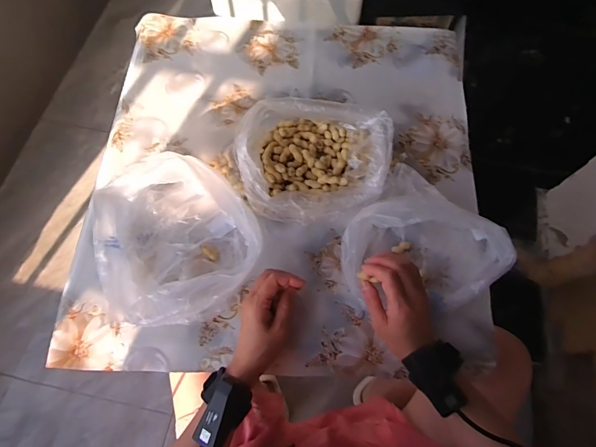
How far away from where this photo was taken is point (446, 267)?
0.525 metres

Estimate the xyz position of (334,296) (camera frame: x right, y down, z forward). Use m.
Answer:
(0.051, 0.102, 0.502)

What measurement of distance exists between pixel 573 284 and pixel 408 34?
2.156 feet

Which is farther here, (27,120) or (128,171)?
(27,120)

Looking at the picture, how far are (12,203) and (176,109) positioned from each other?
89.8cm

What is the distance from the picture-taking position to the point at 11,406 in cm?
95.1

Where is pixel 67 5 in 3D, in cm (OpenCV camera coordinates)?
(-79.3, -75.0, 123.2)

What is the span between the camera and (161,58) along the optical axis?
26.55 inches

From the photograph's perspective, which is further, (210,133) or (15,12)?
(15,12)

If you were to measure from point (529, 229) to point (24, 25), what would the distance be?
1.640 metres

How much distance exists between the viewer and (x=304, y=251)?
0.533 meters

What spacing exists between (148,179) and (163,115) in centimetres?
17.0

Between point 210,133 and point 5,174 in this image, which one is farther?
point 5,174

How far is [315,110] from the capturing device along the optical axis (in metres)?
0.503

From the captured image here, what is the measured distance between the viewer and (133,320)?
1.386 feet

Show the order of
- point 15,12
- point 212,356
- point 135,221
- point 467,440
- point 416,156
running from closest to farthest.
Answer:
point 467,440, point 212,356, point 135,221, point 416,156, point 15,12

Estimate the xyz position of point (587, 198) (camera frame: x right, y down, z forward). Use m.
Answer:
(0.665, -0.058, 0.821)

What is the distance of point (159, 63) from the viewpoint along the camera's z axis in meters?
0.670

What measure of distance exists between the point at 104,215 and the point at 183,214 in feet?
0.342

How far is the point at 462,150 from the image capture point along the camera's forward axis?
602mm

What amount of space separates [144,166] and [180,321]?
217 millimetres

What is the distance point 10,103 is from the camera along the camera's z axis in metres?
1.151

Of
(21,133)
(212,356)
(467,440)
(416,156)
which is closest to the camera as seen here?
(467,440)
